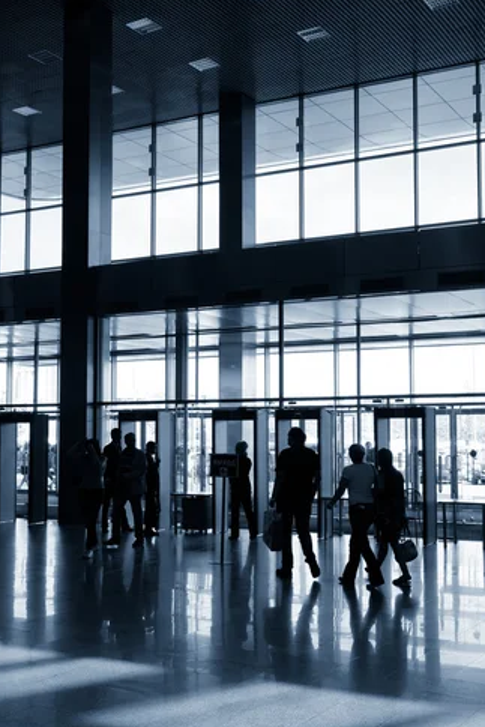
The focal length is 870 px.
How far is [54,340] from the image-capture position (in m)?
21.1

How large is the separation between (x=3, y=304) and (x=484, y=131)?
10119mm

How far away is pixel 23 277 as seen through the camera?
17.3 meters

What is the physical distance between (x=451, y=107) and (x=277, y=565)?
424 inches

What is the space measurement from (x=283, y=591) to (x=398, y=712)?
437 cm

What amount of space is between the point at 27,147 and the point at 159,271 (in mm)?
8399

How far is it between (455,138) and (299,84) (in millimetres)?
3502

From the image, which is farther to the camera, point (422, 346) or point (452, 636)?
point (422, 346)

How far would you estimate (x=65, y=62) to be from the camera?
16219 millimetres

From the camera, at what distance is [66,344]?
16365 mm

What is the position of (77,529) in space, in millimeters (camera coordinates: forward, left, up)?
(15732, 2998, -3012)

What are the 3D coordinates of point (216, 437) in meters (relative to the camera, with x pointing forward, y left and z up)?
(16.76, 0.49, -1.43)

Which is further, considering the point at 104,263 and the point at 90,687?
the point at 104,263

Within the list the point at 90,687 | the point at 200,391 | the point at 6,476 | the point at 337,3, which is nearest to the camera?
the point at 90,687

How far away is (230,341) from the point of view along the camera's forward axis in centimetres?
2100

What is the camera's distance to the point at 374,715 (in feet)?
16.9

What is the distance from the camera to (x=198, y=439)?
60.5ft

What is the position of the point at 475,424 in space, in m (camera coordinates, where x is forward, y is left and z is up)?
(17.41, -4.65, -1.22)

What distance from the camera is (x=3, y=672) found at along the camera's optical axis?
6043mm

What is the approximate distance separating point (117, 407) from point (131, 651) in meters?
13.9

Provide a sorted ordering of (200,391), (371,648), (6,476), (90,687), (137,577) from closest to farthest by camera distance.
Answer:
1. (90,687)
2. (371,648)
3. (137,577)
4. (6,476)
5. (200,391)

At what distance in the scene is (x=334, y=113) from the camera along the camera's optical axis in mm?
18885

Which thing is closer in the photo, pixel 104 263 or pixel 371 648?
pixel 371 648
